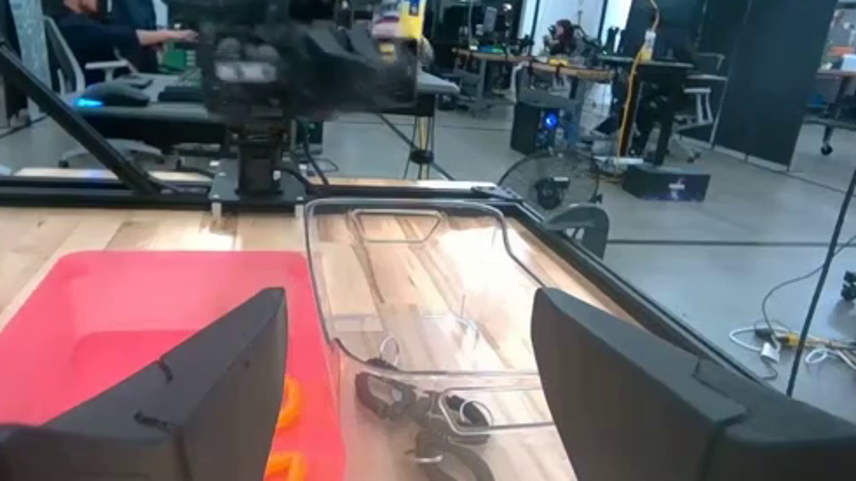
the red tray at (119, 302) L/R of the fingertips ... left
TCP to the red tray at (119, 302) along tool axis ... 29.4 cm
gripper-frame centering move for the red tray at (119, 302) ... left by 20.1 cm, then down by 16.4 cm
